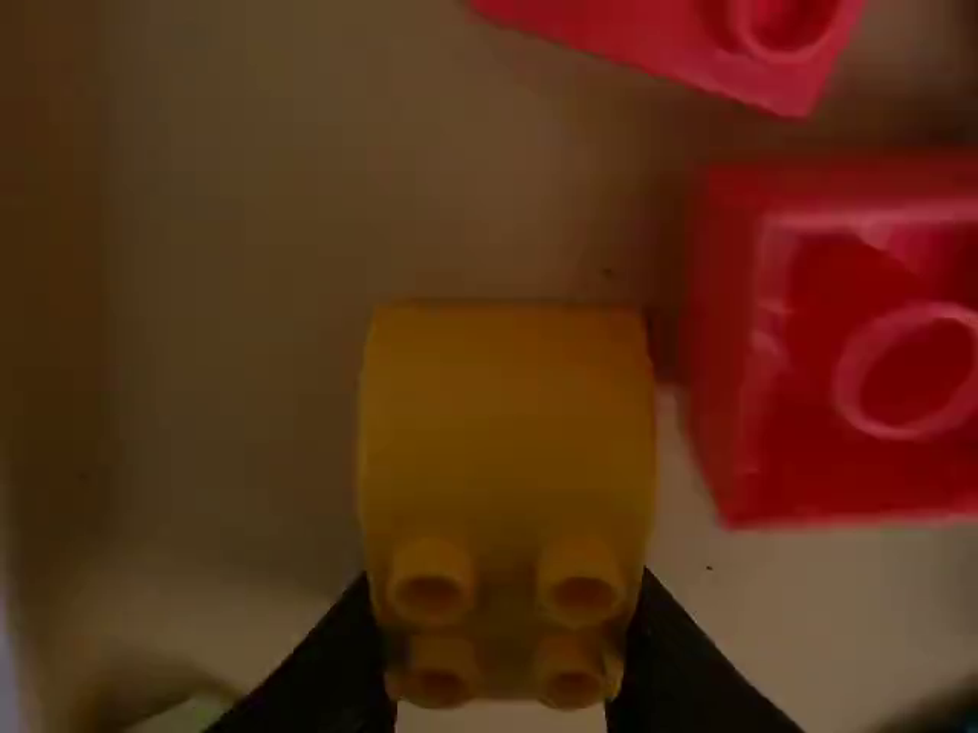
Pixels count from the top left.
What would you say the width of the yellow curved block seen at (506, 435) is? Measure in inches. Edge to edge, the yellow curved block seen at (506, 435) spans 1.2in.
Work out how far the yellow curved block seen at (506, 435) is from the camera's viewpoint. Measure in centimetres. The camera sees the yellow curved block seen at (506, 435) at a depth of 6.3cm.
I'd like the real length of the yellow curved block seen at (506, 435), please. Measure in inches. The true length of the yellow curved block seen at (506, 435), not its pixel size, is 2.0in.
